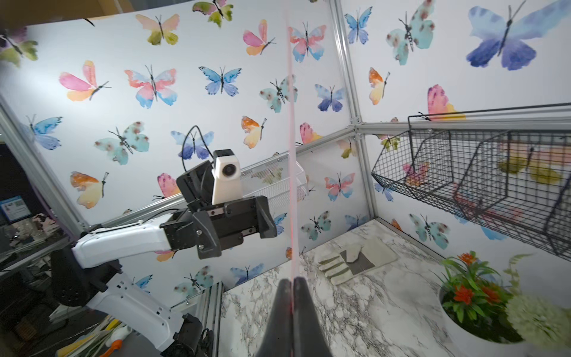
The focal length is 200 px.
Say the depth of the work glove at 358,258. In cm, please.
71.1 cm
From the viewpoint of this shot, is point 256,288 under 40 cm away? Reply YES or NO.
NO
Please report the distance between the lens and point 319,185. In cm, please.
86.1 cm
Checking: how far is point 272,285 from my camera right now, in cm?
72.7 cm
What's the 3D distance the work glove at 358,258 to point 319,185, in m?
0.301 m
